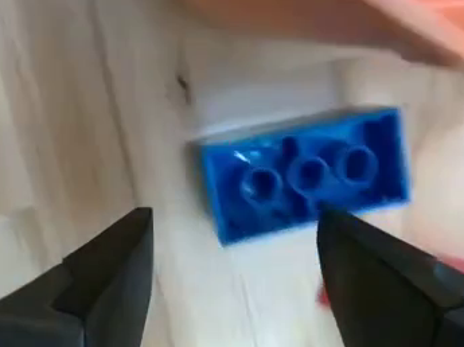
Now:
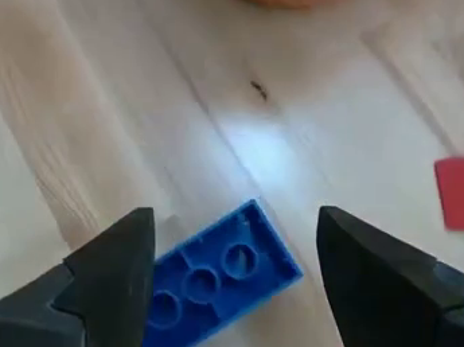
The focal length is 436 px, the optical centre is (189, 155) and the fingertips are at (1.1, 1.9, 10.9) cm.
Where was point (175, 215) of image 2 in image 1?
[33, 207]
